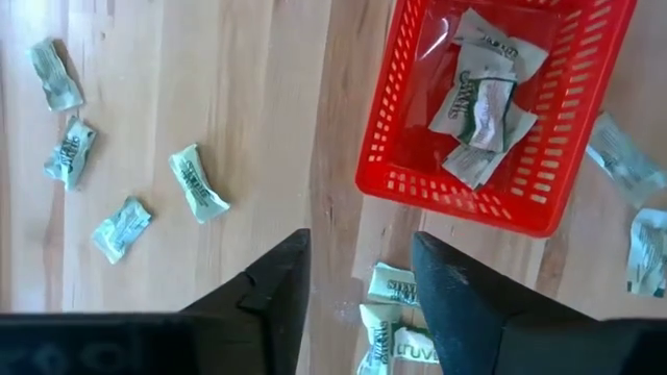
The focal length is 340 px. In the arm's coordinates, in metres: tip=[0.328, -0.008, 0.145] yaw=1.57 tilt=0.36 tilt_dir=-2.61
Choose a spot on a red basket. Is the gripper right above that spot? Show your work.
Red basket: pixel (517, 203)
Spot straight below the gripper: (386, 207)
Offset right in the image ≈ 0.083 m
Offset up in the image ≈ 0.006 m
Image right, in the arm's axes = (cos(yaw), sin(yaw)) = (cos(1.57), sin(1.57)) = (0.001, 1.000)
Image up, in the arm's axes = (-sin(yaw), cos(yaw)) = (-1.000, 0.001)
Move = offset right × image right + offset up × image up = 0.083 × (0.001, 1.000) + 0.006 × (-1.000, 0.001) = (-0.006, 0.083) m
Goal = tip + move = (0.328, -0.008) + (-0.006, 0.083) = (0.322, 0.075) m
Distance to move = √((-0.006)² + 0.083²) = 0.083 m
Lined up (within 0.02 m)? 0.083 ≥ 0.02, so no
